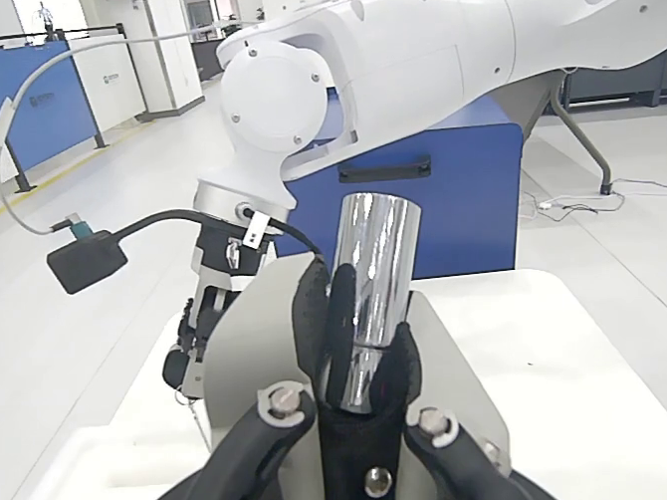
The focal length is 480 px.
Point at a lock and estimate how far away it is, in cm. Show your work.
Pixel: (368, 296)
Opposite edges: (354, 411), (383, 194)
Size in the image = sqrt((383 - 354)^2 + (411 - 194)^2) = 219 px
Actual size: about 5.7 cm
Distance = focal length * actual size / size in the image = 480 * 5.7 / 219 = 12.5 cm
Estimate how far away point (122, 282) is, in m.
2.256
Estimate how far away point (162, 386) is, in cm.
59.5
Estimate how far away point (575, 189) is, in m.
2.688
